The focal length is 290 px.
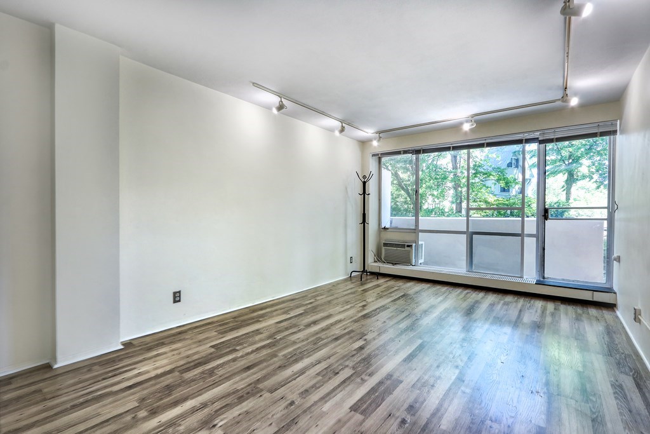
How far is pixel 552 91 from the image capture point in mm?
3496

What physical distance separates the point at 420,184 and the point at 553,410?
423 centimetres

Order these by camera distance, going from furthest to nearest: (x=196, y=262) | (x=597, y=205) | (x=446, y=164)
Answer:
(x=446, y=164) > (x=597, y=205) > (x=196, y=262)

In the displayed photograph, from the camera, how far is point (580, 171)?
166 inches

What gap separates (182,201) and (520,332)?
383 centimetres

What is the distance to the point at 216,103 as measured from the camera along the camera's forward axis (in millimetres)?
3484

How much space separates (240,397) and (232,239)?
2.03 m

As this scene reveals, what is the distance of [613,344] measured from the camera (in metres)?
2.78

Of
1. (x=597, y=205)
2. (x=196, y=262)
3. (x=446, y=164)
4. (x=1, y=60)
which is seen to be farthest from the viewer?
(x=446, y=164)

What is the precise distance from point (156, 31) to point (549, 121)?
4940mm

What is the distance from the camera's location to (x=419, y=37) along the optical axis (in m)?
2.39

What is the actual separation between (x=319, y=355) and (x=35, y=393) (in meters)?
1.97

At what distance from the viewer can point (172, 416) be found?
5.75 ft

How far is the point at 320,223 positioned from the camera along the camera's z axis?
5.04 metres

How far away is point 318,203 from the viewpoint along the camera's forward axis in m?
4.99

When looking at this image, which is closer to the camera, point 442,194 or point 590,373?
point 590,373

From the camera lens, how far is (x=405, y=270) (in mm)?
5570

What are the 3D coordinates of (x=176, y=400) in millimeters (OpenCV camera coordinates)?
(-963, 1187, 1908)

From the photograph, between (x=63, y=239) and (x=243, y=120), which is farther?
(x=243, y=120)

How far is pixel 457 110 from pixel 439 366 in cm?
337

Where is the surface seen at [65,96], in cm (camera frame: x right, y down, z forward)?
(-208, -96, 236)

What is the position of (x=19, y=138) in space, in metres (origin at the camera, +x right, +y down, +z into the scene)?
(-2.34, -0.60, 2.26)

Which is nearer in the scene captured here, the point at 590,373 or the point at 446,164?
the point at 590,373
